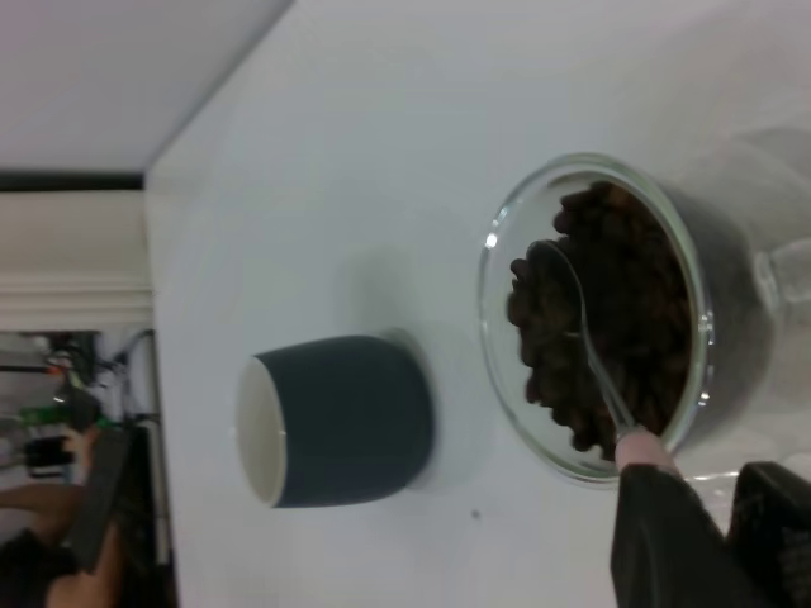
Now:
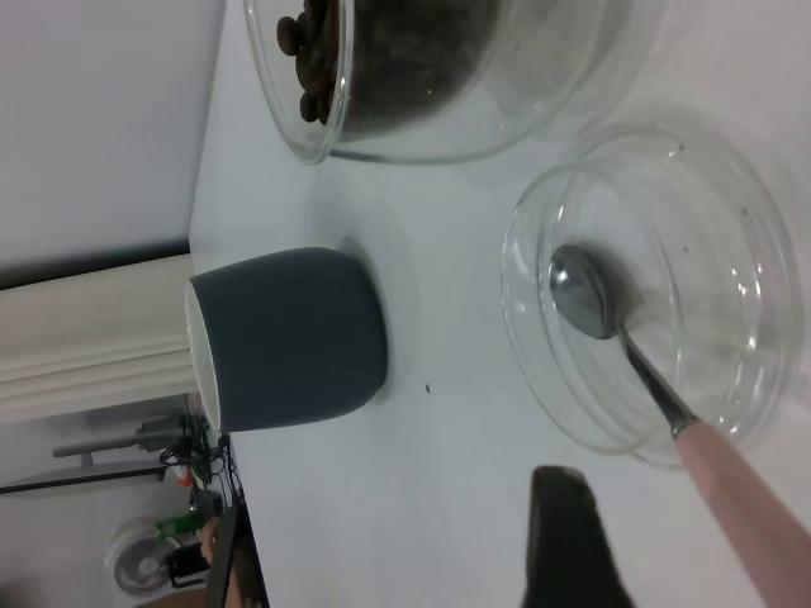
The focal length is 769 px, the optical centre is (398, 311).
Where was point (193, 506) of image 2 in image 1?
[60, 397]
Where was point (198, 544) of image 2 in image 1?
[60, 437]
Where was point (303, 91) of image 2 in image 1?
[528, 361]
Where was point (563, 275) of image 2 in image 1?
hidden
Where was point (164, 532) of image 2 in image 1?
[26, 420]
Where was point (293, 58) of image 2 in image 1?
[522, 325]
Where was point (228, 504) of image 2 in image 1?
[112, 417]
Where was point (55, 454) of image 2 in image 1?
out of view
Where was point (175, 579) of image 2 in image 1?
[33, 469]
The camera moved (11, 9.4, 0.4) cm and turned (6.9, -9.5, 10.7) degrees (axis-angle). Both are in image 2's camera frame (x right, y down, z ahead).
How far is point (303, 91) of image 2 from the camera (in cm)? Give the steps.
Same point in image 1: (528, 361)
Lens distortion: small
Corrected for the turn = (528, 361) rotated by (-6.9, 9.5, -10.7) degrees = (683, 420)
Disparity in x = 683 - 303 = 380 px
Pixels from centre = 683 - 398 = 285 px
Depth = (focal length × move right - pixels from centre × move ahead) / disparity = (769 × 11 - 285 × 0.4) / 380 = (8459 - 114) / 380 = 8345 / 380 = 22.0 cm
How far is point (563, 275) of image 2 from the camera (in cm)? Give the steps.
Same point in image 1: hidden, so can't triangulate
Depth ≈ 23.8 cm
